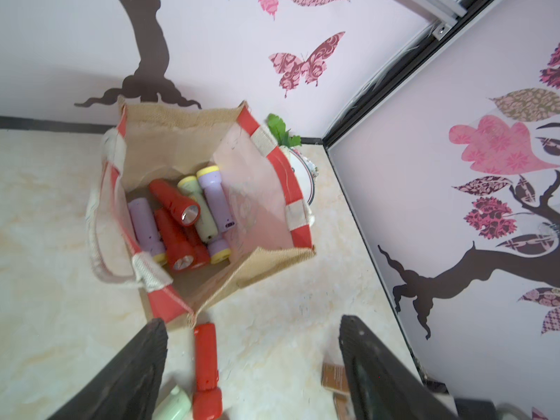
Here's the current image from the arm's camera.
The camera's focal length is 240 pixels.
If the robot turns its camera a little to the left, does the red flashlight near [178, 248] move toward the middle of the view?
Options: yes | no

yes

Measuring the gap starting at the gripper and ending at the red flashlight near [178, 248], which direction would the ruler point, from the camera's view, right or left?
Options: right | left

left

